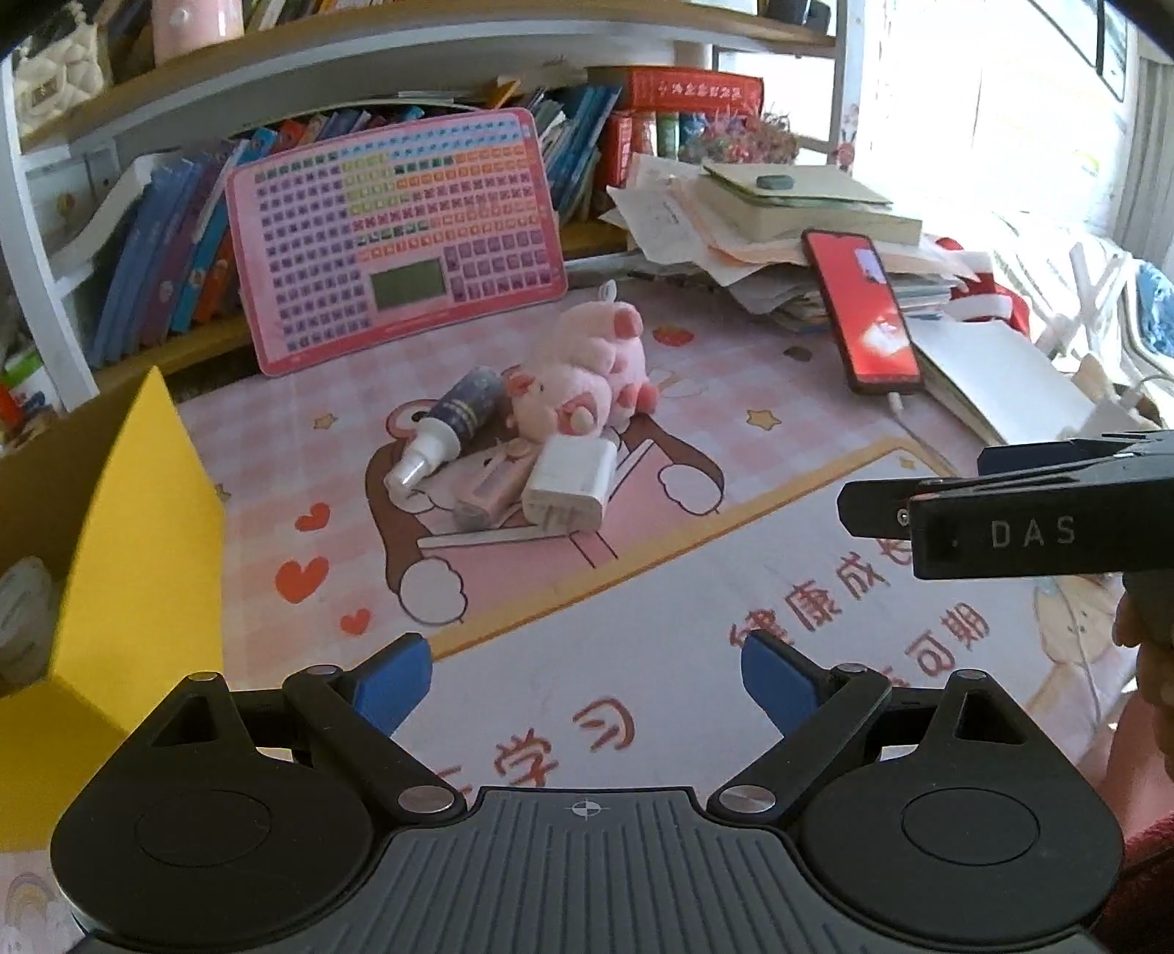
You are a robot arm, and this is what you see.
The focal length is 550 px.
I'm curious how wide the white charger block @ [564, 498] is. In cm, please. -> 4.3 cm
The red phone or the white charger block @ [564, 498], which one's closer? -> the white charger block
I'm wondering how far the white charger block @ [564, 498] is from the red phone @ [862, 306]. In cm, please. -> 31.2 cm
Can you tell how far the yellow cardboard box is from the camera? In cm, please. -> 16.0 cm
